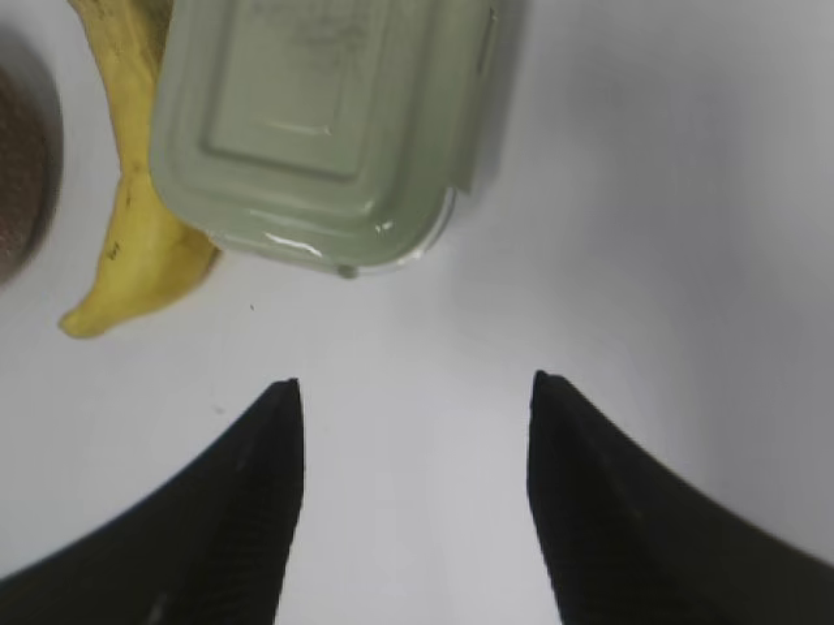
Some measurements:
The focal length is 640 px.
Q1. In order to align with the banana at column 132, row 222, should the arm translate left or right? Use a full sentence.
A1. With the gripper as reference, the banana at column 132, row 222 sits to the left.

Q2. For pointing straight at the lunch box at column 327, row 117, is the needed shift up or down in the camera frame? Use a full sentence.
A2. Going by the hand-eye camera, the hand must shift toward the lunch box at column 327, row 117 up.

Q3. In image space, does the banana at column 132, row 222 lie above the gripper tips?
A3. Yep.

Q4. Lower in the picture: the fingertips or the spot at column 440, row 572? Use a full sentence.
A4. The spot at column 440, row 572 is lower in the picture.

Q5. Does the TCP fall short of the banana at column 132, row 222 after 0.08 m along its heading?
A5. Yep

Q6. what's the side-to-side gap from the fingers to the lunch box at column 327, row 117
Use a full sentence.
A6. The side-to-side move that centers the gripper on the lunch box at column 327, row 117 is 0.024 m to the left.

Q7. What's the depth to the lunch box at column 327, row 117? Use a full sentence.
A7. The distance between the lens and the lunch box at column 327, row 117 is 0.193 m.

